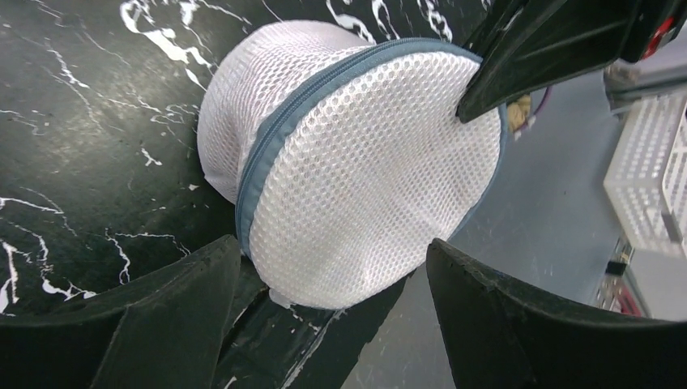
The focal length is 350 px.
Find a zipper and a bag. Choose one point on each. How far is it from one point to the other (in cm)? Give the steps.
Zipper: at (327, 74), depth ≈ 13.1 cm
Bag: at (349, 165), depth ≈ 15.4 cm
Offset in the image plane ≈ 3.3 cm
Depth offset = 15.4 - 13.1 = 2.3 cm
Straight-line distance = √(offset in the image plane² + depth offset²) = √(3.3² + 2.3²) = 4.0 cm
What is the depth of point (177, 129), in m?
0.26
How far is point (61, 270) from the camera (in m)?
0.22
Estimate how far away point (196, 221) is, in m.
0.26
